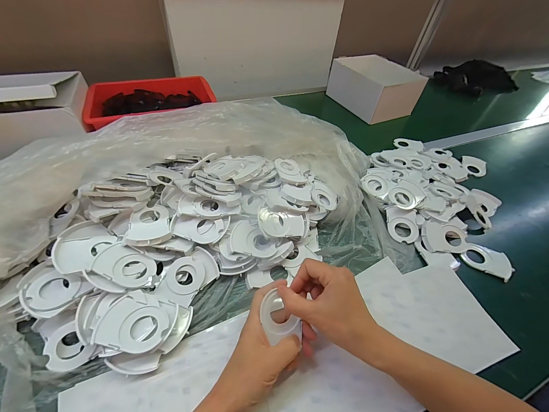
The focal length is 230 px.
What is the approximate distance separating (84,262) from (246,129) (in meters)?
0.299

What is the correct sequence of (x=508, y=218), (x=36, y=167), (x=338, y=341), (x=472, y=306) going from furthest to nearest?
1. (x=508, y=218)
2. (x=472, y=306)
3. (x=36, y=167)
4. (x=338, y=341)

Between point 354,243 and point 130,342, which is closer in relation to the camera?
point 130,342

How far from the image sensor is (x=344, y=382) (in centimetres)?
28.1

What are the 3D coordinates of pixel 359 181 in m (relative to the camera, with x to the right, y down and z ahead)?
(0.181, -0.052, 0.491)

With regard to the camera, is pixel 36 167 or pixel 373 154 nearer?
pixel 36 167

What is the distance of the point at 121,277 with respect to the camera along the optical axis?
31.0 cm

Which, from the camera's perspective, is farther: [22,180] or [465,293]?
[465,293]

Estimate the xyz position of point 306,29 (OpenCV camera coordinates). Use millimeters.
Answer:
(147, -813, 1063)

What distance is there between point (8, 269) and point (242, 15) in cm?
110.4

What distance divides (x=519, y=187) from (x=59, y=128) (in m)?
1.093

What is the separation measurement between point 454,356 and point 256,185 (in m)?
0.380

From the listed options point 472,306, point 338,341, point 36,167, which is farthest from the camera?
point 472,306

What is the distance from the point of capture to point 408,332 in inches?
12.89

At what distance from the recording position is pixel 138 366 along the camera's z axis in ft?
0.893

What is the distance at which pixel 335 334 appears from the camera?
246mm

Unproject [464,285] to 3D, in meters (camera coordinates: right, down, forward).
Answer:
(0.309, 0.129, 0.377)

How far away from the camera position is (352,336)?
0.794 ft

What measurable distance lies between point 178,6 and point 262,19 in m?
0.340

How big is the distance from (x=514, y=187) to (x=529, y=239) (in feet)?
0.712

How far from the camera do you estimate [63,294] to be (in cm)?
30.0

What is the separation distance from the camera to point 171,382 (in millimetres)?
274

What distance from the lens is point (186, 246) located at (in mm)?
358
